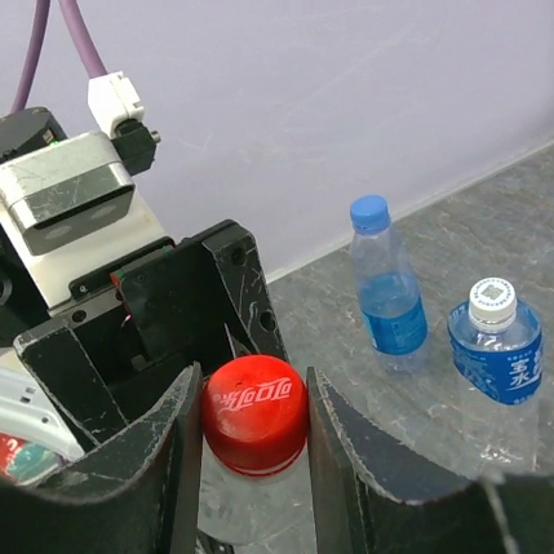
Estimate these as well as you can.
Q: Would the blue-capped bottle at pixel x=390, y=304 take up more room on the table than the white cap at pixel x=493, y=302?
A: yes
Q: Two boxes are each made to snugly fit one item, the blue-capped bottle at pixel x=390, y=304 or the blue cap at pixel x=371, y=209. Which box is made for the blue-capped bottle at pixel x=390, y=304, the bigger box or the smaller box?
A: the bigger box
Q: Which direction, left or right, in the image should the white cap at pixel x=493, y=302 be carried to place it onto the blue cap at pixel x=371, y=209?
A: left
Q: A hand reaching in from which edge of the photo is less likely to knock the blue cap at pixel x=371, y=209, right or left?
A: left
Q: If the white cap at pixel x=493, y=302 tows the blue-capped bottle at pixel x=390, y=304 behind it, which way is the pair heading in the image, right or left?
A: right
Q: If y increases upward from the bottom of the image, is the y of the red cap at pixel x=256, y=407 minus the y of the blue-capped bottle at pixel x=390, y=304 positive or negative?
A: negative
